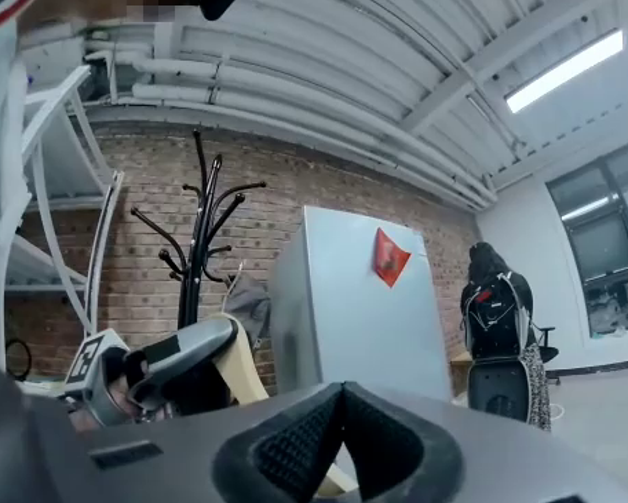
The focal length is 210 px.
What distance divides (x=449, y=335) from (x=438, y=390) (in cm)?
133.0

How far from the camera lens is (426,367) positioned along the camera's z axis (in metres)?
0.54

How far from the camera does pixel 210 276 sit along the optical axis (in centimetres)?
54.7

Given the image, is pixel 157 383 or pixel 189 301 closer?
pixel 157 383

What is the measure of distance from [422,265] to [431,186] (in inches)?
71.42

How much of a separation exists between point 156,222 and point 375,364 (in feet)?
3.91

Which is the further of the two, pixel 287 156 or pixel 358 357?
pixel 287 156

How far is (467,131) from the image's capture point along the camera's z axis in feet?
5.70

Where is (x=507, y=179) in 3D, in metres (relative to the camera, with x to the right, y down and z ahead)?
(2.582, -1.089, 2.121)

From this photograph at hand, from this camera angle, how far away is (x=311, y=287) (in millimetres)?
503

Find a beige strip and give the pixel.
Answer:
(332, 478)

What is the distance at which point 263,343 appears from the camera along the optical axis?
0.97 m

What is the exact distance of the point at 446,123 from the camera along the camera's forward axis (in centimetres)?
168.8

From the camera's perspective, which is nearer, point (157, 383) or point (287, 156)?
point (157, 383)

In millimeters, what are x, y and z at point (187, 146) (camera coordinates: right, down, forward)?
(-805, -677, 1205)

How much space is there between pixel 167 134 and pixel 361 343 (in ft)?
5.37

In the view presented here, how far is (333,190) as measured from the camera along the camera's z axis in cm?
154.7

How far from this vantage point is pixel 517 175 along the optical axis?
199.5 centimetres
